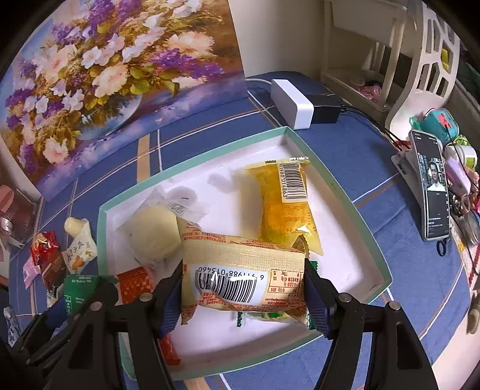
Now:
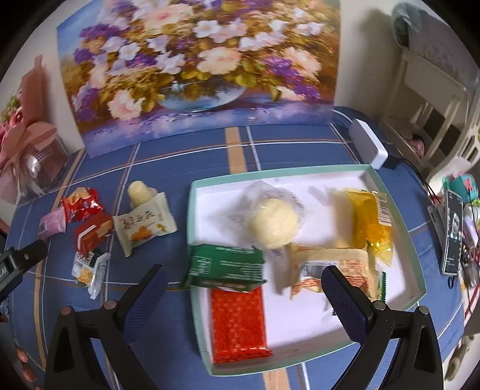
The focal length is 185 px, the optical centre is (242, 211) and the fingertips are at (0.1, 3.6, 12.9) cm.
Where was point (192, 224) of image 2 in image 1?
[101, 248]
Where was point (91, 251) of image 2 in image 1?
[53, 285]
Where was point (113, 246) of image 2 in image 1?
[66, 277]
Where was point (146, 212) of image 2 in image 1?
[78, 242]
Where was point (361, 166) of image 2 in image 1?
[275, 131]
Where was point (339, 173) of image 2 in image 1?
[246, 148]
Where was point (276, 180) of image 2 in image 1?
[171, 180]
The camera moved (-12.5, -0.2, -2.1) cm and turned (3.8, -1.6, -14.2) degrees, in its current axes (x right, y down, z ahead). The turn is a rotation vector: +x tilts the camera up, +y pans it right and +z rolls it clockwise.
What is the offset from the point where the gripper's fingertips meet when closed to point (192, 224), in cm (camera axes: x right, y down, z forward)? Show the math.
Same point in image 1: (101, 248)
Lens distortion: too large to triangulate
Depth ≈ 20.8 cm
Right of the camera ≈ -5.8 cm
Down from the camera ≈ 1.5 cm
Offset = (right, down, depth) − fingertips = (-5.8, 1.5, 20.8) − (0.1, 3.6, 12.9) = (-5.9, -2.1, 7.9) cm
Is that point where the fingertips would close? no
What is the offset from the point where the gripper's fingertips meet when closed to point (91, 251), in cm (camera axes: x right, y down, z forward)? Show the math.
Same point in image 1: (53, 285)
Lens distortion: too large to triangulate
Depth ≈ 18.6 cm
Right of the camera ≈ -20.7 cm
Down from the camera ≈ 5.6 cm
Offset = (right, down, depth) − fingertips = (-20.7, 5.6, 18.6) − (0.1, 3.6, 12.9) = (-20.8, 2.0, 5.7) cm
Is that point where the fingertips would close? no
